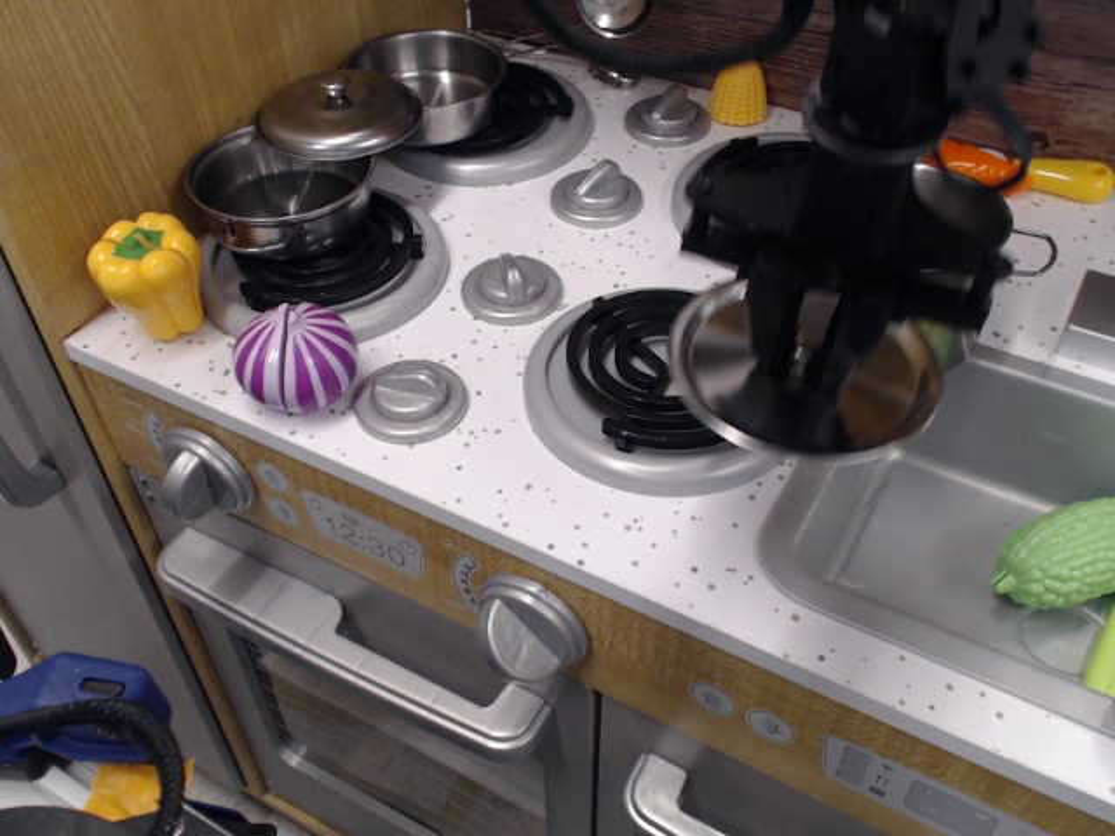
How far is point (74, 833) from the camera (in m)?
0.256
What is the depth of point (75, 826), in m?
0.257
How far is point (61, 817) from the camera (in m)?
0.259
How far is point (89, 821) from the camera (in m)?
0.258
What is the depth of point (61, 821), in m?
0.258
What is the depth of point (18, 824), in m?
0.258
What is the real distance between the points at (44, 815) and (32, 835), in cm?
0.5
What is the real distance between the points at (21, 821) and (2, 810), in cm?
0.6
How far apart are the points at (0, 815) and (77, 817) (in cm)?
1.9
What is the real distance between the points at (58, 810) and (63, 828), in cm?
0.5
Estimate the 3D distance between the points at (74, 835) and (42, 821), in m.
0.010
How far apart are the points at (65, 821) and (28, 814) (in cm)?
1.0
